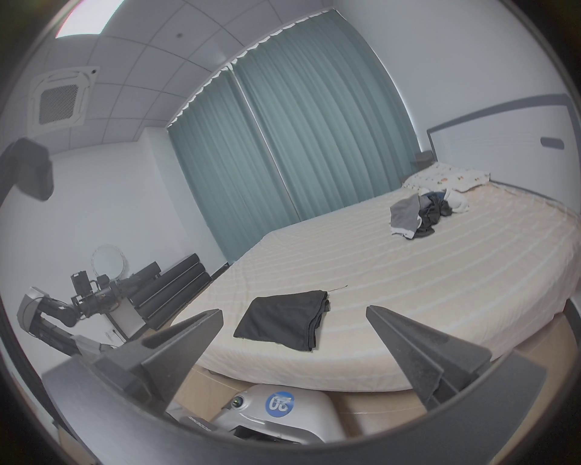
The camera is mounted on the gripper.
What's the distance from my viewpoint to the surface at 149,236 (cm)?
Maybe 177.6 centimetres.
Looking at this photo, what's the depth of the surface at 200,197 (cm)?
I'd estimate 245.0 centimetres.
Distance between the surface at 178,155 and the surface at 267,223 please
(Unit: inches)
82.1 inches or so.
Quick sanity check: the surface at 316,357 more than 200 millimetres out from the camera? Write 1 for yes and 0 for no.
1
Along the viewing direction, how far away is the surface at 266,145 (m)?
Somewhere near 1.840 metres.
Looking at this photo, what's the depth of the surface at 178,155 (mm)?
About 2261 millimetres.
